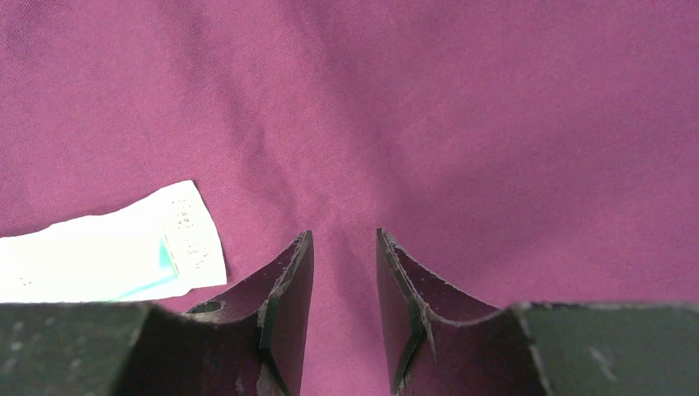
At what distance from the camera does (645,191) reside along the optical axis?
19.8 centimetres

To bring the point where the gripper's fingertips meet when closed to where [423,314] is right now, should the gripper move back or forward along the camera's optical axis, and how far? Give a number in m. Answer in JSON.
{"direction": "back", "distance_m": 0.081}

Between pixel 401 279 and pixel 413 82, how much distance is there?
0.117 m

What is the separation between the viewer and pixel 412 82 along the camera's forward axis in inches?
6.98

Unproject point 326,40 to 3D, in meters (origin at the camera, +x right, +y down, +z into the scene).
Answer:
(-0.010, -0.076, 0.170)

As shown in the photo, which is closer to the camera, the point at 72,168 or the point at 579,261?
the point at 72,168

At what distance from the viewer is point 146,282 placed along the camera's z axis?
0.636ft

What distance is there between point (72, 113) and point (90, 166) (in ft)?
0.086

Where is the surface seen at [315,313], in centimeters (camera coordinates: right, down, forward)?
(-1.9, 6.6, 20.6)

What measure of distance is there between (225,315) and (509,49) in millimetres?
179

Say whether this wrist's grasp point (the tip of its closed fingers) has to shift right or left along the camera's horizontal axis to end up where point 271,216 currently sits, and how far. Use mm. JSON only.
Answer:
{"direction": "left", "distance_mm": 39}

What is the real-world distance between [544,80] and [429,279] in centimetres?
14.3

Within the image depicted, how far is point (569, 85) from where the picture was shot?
0.182 meters

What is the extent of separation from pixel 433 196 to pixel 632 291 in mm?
140

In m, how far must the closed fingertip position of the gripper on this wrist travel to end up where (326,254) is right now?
0.051

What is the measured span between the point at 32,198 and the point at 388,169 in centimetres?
18.4

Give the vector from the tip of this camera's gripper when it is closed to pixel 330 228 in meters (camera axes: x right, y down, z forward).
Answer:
(-0.008, -0.001, 0.044)

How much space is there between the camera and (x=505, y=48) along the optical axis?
17.6 cm

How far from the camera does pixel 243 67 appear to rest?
0.171 meters

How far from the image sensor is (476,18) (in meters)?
0.171

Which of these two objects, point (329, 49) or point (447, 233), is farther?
point (447, 233)

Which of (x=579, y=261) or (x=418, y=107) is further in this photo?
(x=579, y=261)

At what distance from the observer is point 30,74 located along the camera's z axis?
0.548ft

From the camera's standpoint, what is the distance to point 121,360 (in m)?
0.031

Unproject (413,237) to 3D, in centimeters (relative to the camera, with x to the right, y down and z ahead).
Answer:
(3.6, 2.1, 19.8)
